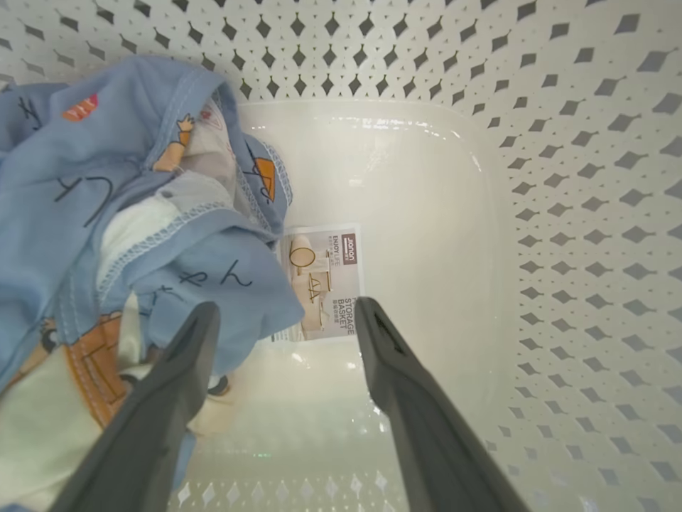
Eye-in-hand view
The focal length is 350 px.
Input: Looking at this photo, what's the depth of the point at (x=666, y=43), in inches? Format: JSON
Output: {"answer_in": 3.6}
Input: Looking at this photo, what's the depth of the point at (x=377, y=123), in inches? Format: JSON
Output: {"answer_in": 6.5}
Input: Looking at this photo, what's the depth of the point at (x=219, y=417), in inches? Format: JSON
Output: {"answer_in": 5.6}
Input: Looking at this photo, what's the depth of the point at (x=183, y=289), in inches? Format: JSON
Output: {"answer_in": 4.1}
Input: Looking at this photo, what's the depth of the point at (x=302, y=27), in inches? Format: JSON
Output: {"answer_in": 4.6}
